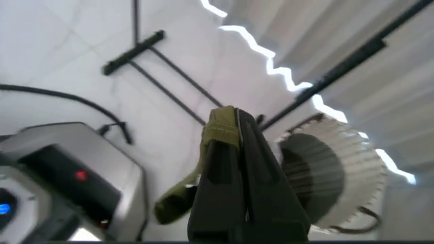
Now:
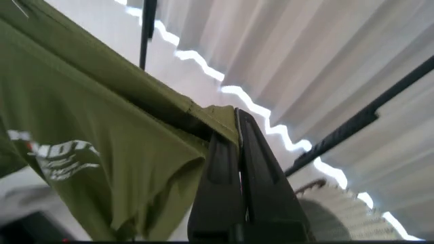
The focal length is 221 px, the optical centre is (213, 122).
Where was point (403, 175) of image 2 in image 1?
[400, 114]
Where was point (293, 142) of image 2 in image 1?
[296, 83]
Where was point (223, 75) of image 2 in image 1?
[224, 12]
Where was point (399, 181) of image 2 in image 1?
[395, 120]
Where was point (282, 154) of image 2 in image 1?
[283, 93]
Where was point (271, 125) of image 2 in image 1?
[274, 66]
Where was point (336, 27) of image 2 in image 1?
out of view
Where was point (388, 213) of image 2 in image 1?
[380, 149]
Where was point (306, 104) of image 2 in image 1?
[311, 42]
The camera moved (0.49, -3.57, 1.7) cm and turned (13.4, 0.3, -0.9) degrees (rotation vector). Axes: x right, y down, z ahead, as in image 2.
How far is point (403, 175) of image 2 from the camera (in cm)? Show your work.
Match in image 1: (400, 114)
Lens distortion: too large to triangulate
Estimated depth ~ 112.7 cm
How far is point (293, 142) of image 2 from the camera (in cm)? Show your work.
Match in image 1: (296, 83)
Lens distortion: small
Corrected for the turn = (296, 83) rotated by (-13.4, -0.3, 0.9) degrees = (294, 136)
Disparity in y = 136 - 142 = -6 px, too small to triangulate
Estimated depth ~ 138.9 cm
